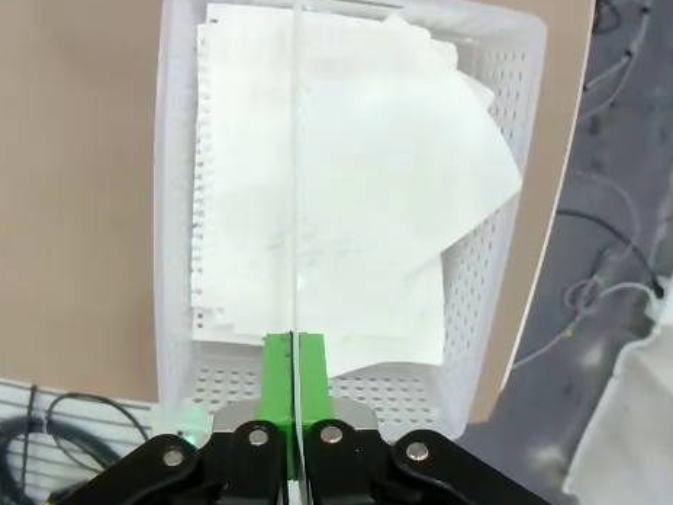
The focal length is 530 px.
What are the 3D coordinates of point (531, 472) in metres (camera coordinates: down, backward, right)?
(0.754, -1.611, 0.663)

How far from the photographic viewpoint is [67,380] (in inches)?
15.71

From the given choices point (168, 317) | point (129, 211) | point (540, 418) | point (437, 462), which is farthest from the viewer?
point (540, 418)

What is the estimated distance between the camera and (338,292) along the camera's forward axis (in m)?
0.380

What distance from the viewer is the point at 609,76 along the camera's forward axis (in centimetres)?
119.8

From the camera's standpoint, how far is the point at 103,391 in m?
0.403

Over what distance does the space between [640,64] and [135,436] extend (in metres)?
1.417

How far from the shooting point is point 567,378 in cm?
148.8

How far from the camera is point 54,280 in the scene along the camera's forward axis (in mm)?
371

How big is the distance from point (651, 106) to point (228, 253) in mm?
1333

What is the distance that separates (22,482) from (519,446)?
145.1 centimetres

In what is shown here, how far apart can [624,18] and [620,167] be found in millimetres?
409

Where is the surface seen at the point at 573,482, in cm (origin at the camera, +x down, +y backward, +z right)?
(81.3, -160.4, 83.1)

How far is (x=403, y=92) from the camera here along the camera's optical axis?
32.6cm

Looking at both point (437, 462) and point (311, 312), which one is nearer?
point (437, 462)

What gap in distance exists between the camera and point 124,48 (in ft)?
1.057

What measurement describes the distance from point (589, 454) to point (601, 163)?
0.973m

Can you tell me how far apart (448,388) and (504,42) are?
0.803ft

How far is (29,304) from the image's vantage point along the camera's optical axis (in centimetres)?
37.6

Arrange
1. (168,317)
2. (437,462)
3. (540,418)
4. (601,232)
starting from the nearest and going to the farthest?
(437,462) < (168,317) < (601,232) < (540,418)

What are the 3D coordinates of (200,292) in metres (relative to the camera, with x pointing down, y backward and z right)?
(0.029, -0.371, -0.098)

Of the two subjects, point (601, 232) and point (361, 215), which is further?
point (601, 232)

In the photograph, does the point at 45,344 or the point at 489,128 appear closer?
the point at 489,128
